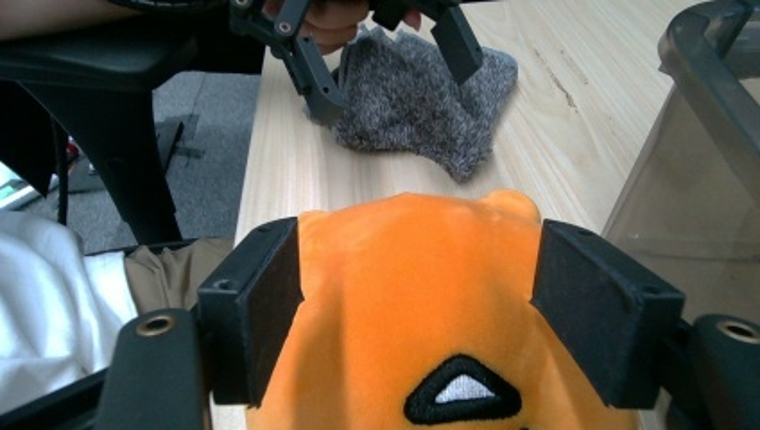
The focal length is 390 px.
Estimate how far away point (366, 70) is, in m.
0.282
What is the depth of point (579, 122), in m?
0.305
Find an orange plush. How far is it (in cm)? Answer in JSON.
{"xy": [423, 346], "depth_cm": 9.7}
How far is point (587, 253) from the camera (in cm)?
7.6
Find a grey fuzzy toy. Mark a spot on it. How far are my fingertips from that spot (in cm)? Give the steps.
Where the fingertips would meet: at (410, 237), depth ≈ 11.2 cm
Grey fuzzy toy: at (414, 113), depth ≈ 27.0 cm
Forward = object depth − fingertip depth = 27.0 − 11.2 = 15.8 cm
Right of the fingertips ≈ 1.5 cm
Down from the fingertips ≈ -7.7 cm
Straight-line distance = √(forward² + right² + down²) = √(15.8² + 1.5² + (-7.7)²) = 17.6 cm
